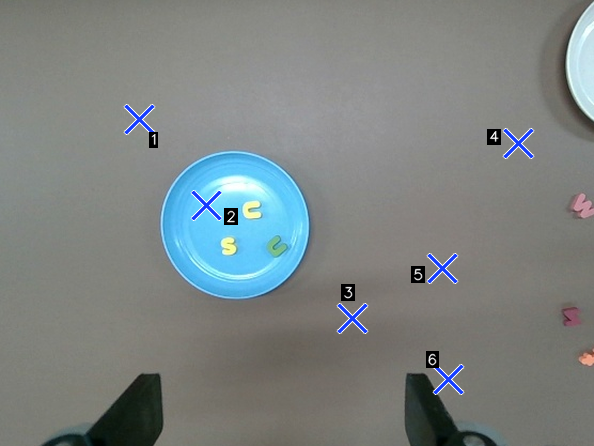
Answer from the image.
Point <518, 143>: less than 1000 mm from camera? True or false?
True
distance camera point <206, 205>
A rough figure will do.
572 mm.
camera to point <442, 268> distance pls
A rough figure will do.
That's 575 mm.
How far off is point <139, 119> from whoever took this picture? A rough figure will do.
Depth: 570 mm.
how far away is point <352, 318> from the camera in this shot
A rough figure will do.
583 mm or so.
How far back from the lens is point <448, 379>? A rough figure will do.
Its depth is about 586 mm.
